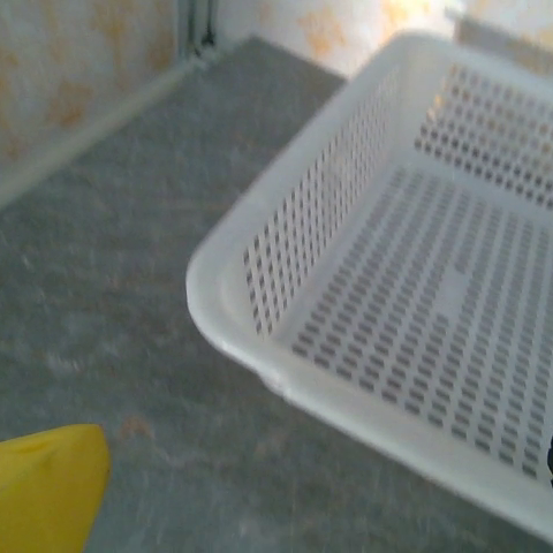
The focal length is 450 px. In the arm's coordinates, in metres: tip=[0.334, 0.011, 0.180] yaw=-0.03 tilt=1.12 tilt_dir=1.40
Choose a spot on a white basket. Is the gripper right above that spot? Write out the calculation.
White basket: at (454, 273)
Going straight down, the gripper lands at: (234, 547)
Gap right in the image ≈ 0.149 m
Gap up in the image ≈ 0.192 m
Image right, in the arm's axes = (cos(yaw), sin(yaw)) = (cos(-0.03), sin(-0.03)) = (1.000, -0.030)
Image up, in the arm's axes = (-sin(yaw), cos(yaw)) = (0.030, 1.000)
Move = gap right × image right + gap up × image up = 0.149 × (1.000, -0.030) + 0.192 × (0.030, 1.000) = (0.155, 0.188) m
New position = tip + move = (0.334, 0.011) + (0.155, 0.188) = (0.489, 0.199) m
Distance to move = √(0.155² + 0.188²) = 0.244 m
Lined up (within 0.02 m)? 0.244 ≥ 0.02, so no
